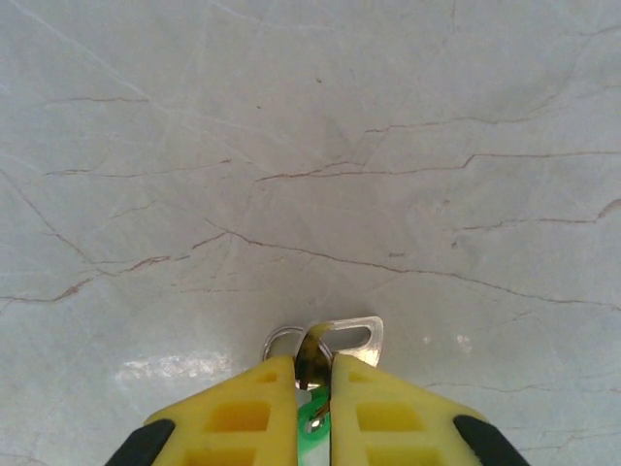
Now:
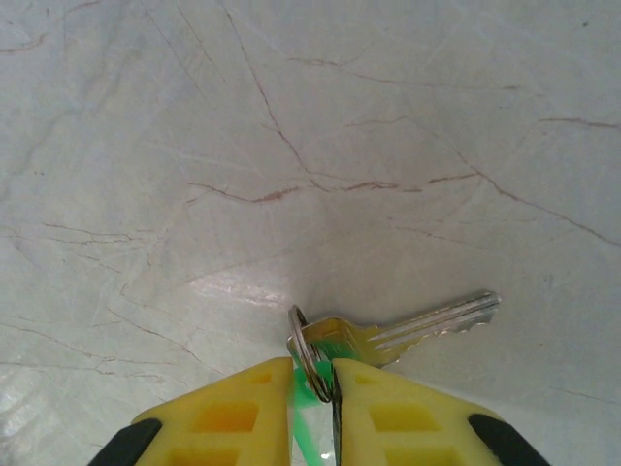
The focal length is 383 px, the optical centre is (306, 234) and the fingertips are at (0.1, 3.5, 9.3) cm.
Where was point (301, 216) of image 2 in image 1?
[100, 303]
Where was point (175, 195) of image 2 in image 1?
out of view
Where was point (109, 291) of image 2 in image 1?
out of view
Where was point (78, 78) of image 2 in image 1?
out of view
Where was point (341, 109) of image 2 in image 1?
[102, 205]
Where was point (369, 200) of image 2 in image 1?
[151, 274]
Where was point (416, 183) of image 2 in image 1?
[183, 250]
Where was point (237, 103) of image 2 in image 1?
[12, 219]
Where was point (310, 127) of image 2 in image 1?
[83, 225]
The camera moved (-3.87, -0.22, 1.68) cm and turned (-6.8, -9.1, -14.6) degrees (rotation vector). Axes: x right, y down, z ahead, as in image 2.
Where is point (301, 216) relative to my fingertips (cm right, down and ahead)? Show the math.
Match in image 1: (100, 303)
Lens distortion: small
Corrected for the turn = (100, 303) rotated by (6.8, 9.1, 14.6) degrees = (169, 212)
Shift in x = 169 - 301 = -132 px
Pixels from centre = 169 - 306 = -137 px
Depth = (focal length · move right - pixels from centre · move ahead) / shift = (383 · (-3.87) - (-137) · 1.68) / (-132) = (-1482.21 - (-230.16)) / (-132) = -1252.05 / (-132) = 9.5 cm
Right of the camera = (x - centre x) · depth / focal length = (301 - 306) · 9.5 / 383 = -0.1 cm
Down from the camera = (y - centre y) · depth / focal length = (216 - 234) · 9.5 / 383 = -0.4 cm
Offset = (right, down, depth) - fingertips = (-0.1, -0.4, 9.5) - (0.1, 3.5, 9.3) = (-0.2, -3.9, 0.2) cm
Between the fingers? no
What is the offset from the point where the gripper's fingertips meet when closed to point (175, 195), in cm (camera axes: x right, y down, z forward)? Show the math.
Match in image 1: out of view, so can't triangulate
Depth by eye ≈ 10.1 cm
Right of the camera = (x - centre x) · depth / focal length = (175 - 306) · 10.1 / 383 = -3.5 cm
Down from the camera = (y - centre y) · depth / focal length = (195 - 234) · 10.1 / 383 = -1.0 cm
Offset = (right, down, depth) - fingertips = (-3.5, -1.0, 10.1) - (0.1, 3.5, 9.3) = (-3.6, -4.5, 0.8) cm
Between the fingers? no
